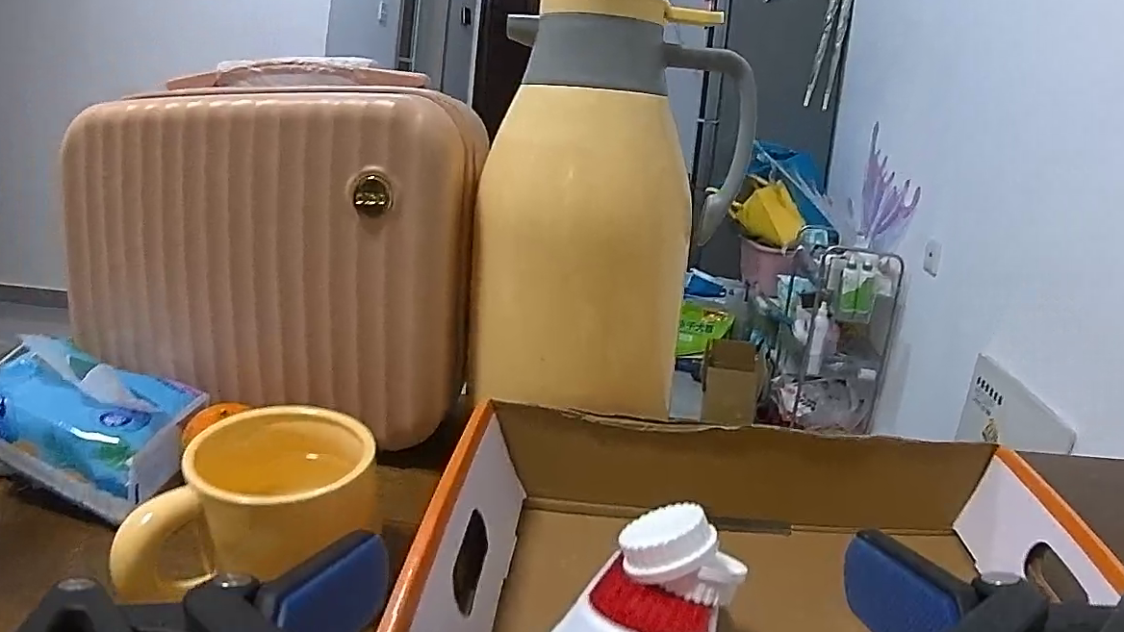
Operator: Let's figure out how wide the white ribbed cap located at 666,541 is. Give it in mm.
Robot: 39 mm
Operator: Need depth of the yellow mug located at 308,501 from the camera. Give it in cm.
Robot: 28.0 cm
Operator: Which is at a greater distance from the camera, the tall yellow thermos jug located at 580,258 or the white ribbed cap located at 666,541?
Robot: the tall yellow thermos jug
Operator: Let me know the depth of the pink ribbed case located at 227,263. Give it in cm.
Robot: 40.5 cm
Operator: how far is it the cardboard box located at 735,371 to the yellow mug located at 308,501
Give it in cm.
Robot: 193.3 cm
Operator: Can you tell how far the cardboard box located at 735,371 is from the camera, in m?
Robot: 2.151 m
